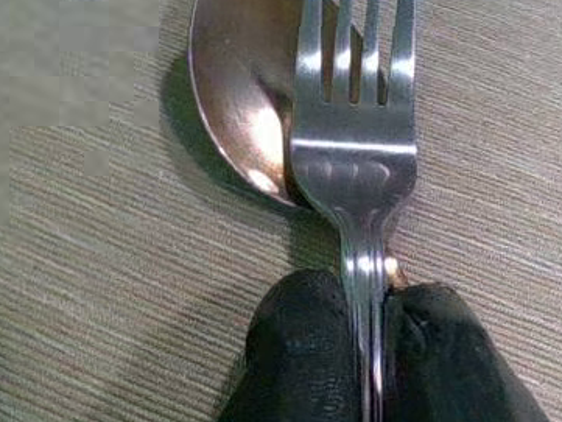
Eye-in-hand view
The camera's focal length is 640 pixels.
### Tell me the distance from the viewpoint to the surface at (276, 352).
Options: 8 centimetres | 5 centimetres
8 centimetres

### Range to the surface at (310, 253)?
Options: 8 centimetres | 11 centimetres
11 centimetres

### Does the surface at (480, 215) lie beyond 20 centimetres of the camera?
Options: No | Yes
No

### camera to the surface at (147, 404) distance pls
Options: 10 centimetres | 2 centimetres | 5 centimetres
10 centimetres

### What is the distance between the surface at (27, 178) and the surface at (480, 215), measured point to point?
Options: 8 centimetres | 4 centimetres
8 centimetres

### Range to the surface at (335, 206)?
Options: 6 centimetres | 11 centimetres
11 centimetres

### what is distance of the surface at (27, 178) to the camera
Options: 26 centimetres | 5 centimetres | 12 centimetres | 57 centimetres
12 centimetres

